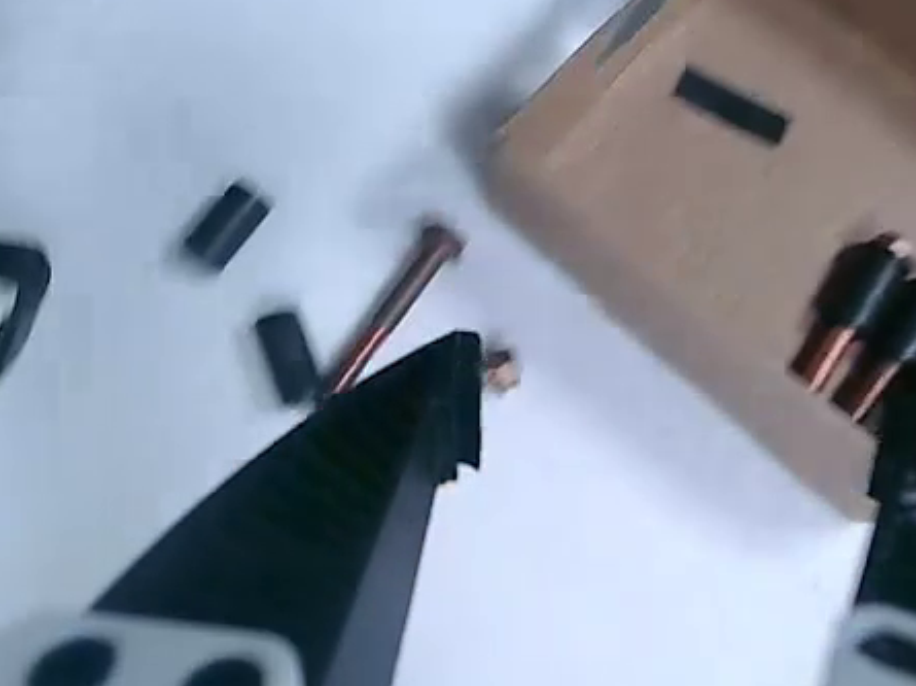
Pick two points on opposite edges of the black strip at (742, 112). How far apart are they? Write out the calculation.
Real size ≈ 5.0 cm
Endpoints: (678, 80), (783, 133)
Apparent size = √((783 - 678)² + (133 - 80)²) = 118 px
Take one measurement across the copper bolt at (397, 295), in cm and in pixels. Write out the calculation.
Real size ≈ 6.8 cm
Endpoints: (332, 376), (450, 230)
Apparent size = √((450 - 332)² + (376 - 230)²) = 188 px
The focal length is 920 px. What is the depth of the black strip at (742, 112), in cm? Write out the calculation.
Depth = focal length × real size / apparent size = 920 × 5.0 / 118 = 39.0 cm
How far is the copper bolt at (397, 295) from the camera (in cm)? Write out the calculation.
Depth = focal length × real size / apparent size = 920 × 6.8 / 188 = 33.3 cm
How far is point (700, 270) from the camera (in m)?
0.369
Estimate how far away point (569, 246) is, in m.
0.342
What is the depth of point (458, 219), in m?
0.364
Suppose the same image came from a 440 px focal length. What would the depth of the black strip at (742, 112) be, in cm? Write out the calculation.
Depth = focal length × real size / apparent size = 440 × 5.0 / 118 = 18.6 cm
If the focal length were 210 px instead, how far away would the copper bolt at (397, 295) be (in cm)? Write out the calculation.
Depth = focal length × real size / apparent size = 210 × 6.8 / 188 = 7.6 cm
